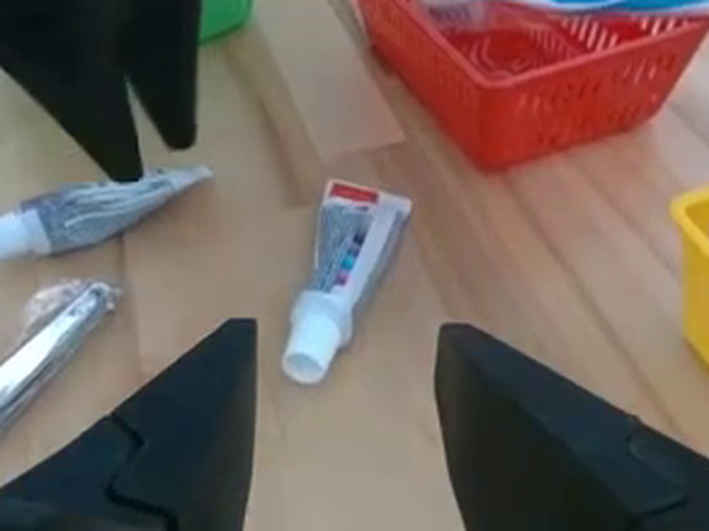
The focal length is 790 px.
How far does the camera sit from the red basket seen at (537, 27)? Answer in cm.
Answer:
36.7cm.
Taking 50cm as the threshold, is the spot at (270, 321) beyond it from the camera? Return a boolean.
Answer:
False
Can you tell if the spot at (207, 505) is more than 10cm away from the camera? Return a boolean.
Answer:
False
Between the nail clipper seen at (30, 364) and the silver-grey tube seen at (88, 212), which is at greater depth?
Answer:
The silver-grey tube.
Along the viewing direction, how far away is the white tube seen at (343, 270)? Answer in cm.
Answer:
28.7cm.
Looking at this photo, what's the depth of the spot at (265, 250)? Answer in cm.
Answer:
31.9cm.
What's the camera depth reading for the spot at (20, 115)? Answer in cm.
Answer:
39.1cm.
